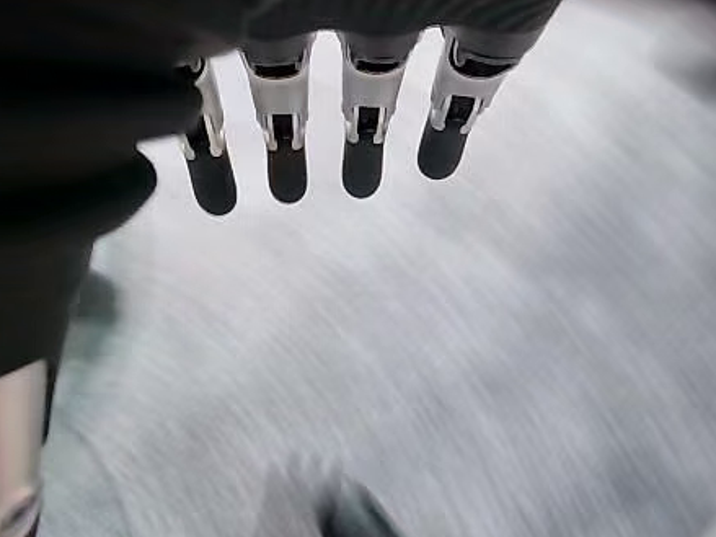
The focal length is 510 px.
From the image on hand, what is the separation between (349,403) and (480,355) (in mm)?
181

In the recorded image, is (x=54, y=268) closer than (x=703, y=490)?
Yes

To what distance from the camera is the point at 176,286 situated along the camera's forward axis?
68.3cm

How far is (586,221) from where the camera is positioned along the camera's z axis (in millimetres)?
785

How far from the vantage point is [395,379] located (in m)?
0.649

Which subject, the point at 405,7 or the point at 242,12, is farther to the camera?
the point at 405,7

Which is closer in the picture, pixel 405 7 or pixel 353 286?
pixel 405 7

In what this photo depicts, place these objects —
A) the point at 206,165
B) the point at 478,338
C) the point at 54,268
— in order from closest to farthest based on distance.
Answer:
the point at 54,268
the point at 206,165
the point at 478,338

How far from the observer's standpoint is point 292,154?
178mm

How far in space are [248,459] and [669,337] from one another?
565mm

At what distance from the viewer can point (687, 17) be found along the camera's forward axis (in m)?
1.014

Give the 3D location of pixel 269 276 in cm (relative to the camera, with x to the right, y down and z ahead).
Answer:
(-11.9, 1.2, 69.8)

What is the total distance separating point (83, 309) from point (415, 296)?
44.2cm

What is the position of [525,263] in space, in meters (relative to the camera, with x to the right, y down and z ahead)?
(0.233, -0.004, 0.742)

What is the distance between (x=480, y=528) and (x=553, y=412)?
0.168 metres

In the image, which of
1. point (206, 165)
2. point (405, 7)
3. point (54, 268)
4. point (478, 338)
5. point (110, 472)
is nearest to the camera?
point (54, 268)

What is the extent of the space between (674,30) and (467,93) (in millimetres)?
1054

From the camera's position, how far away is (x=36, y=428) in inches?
2.74

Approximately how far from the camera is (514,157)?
0.826 metres

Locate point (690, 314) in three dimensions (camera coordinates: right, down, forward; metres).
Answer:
(0.443, 0.064, 0.728)

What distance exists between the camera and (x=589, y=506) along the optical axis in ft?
1.969

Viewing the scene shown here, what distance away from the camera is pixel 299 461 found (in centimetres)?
59.7
